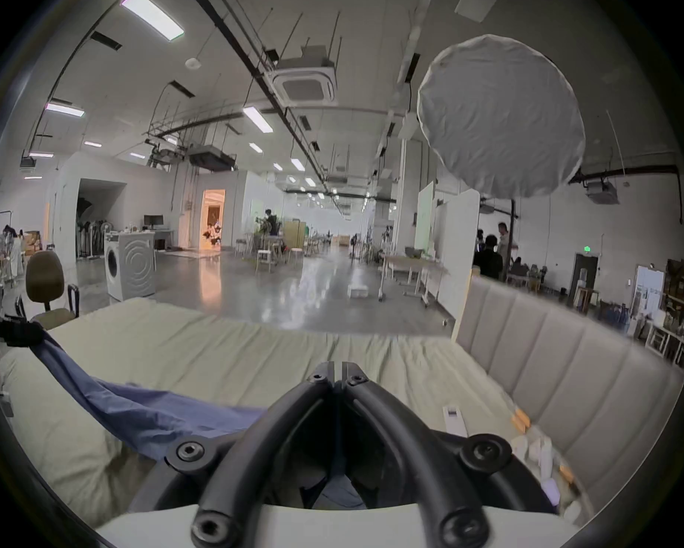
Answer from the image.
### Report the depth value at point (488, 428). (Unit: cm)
39.1 centimetres

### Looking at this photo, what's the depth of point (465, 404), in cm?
51.3 centimetres

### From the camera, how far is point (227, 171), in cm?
626.4 centimetres

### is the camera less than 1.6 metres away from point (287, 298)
no

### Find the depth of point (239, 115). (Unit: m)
3.785 metres

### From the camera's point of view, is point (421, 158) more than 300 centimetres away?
yes

